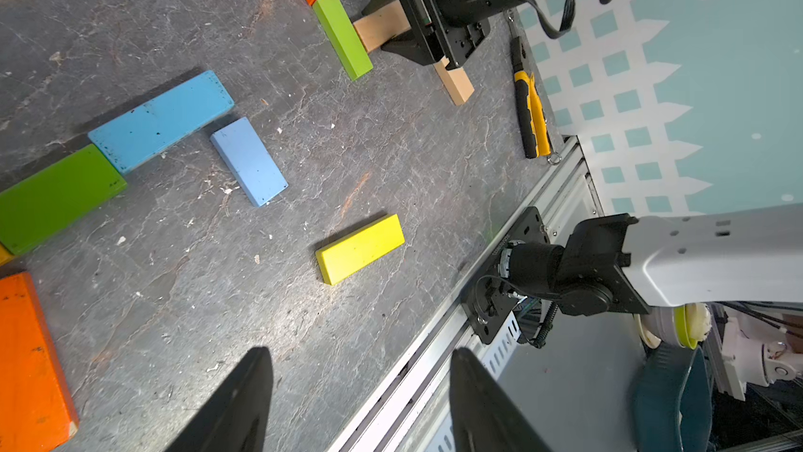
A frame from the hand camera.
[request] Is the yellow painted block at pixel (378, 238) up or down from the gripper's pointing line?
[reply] To aim directly at the yellow painted block at pixel (378, 238), the end effector must shift, in its own frame, down.
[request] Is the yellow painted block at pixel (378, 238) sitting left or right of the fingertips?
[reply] Aligning the TCP with the yellow painted block at pixel (378, 238) requires a shift to the right.
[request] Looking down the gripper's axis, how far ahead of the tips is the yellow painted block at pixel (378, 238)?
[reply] In the pointing direction, the distance still to close between the jaws and the yellow painted block at pixel (378, 238) is 0.182 meters.
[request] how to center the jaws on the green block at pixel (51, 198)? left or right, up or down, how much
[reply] For a straight-on approach to the green block at pixel (51, 198), shift the end effector 0.171 meters left and 0.001 meters up.
